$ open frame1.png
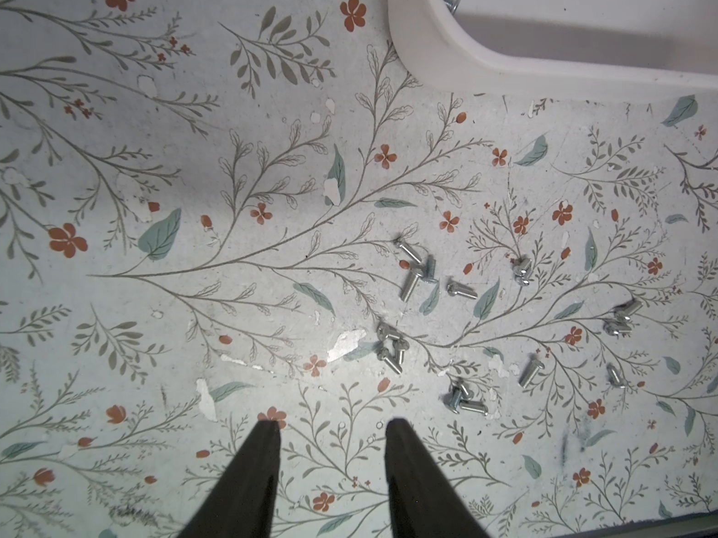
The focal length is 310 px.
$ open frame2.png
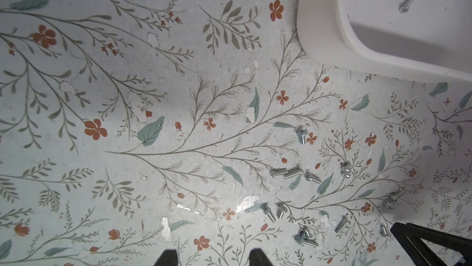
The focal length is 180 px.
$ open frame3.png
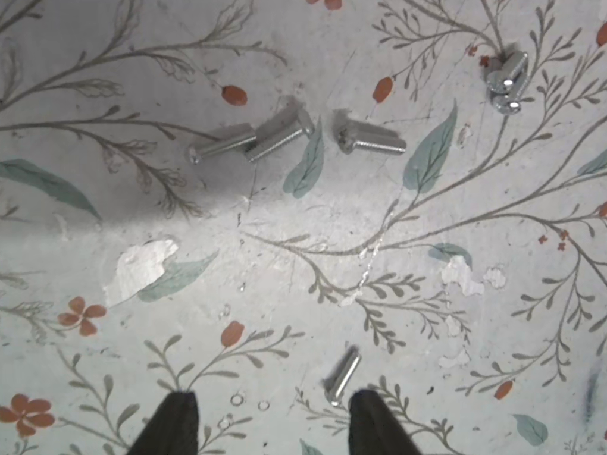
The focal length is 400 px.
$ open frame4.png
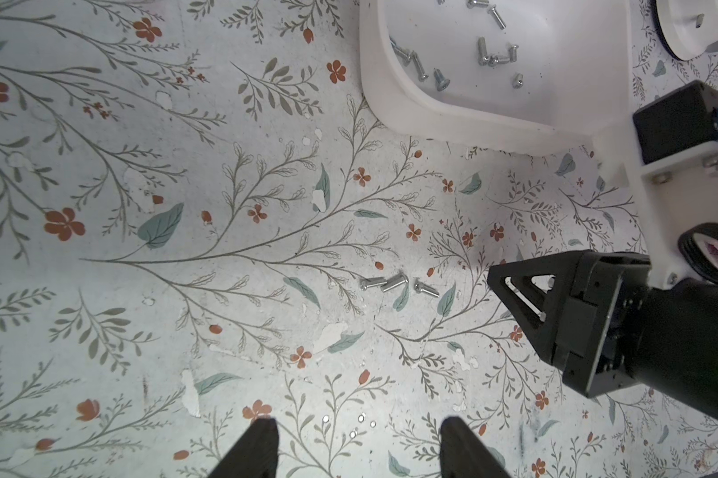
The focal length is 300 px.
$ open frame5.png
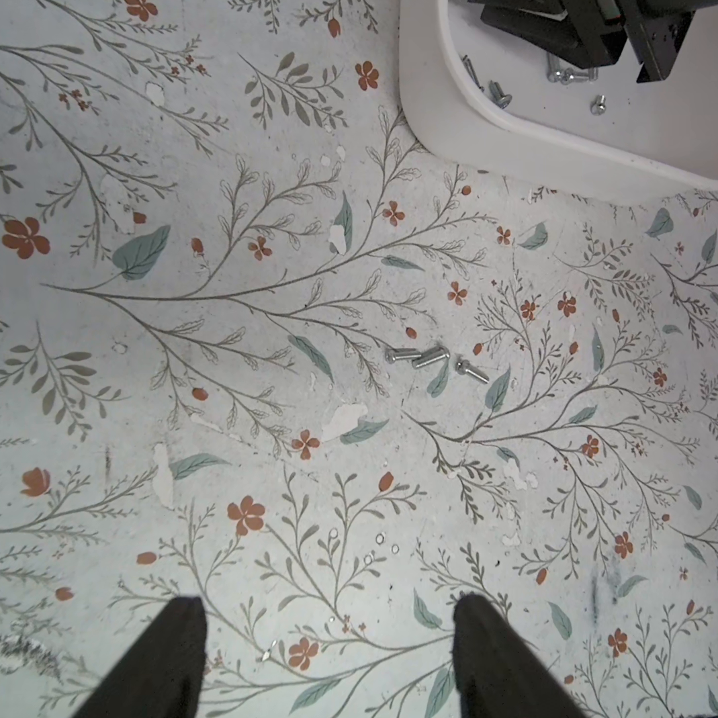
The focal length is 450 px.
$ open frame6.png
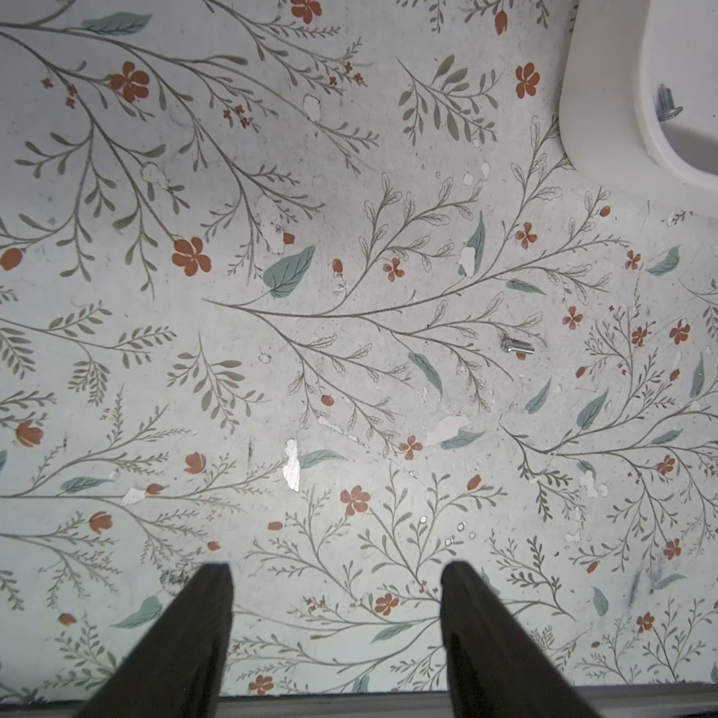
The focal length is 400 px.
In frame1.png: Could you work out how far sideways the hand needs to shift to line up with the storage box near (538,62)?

right by 3.4 inches

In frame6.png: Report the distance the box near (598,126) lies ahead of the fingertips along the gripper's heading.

6.6 inches

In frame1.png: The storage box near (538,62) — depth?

5.3 inches

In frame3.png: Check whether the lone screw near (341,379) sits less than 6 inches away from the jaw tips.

yes

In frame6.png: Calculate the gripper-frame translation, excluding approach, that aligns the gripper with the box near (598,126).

right by 5.1 inches, up by 3.7 inches

